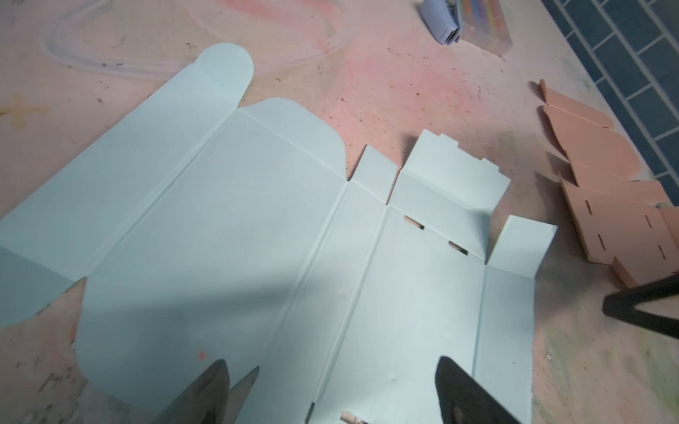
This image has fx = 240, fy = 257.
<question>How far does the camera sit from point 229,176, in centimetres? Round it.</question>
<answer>about 17 centimetres</answer>
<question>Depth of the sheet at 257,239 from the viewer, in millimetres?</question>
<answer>about 166 millimetres</answer>
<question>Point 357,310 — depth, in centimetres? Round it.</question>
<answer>about 17 centimetres</answer>
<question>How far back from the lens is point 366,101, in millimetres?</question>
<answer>about 246 millimetres</answer>
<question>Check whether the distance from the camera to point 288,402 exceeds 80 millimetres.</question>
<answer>yes</answer>
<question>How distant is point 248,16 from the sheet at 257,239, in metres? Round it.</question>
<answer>about 0.21 metres</answer>
